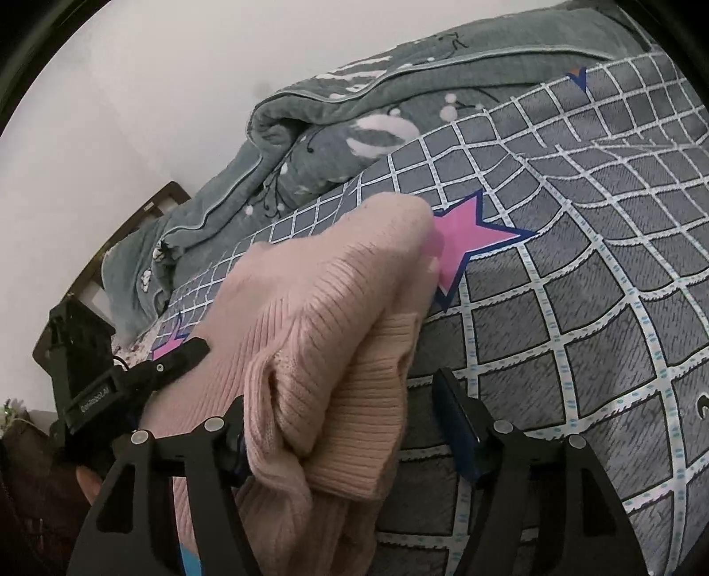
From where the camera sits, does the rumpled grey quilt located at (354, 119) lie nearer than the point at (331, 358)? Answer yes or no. No.
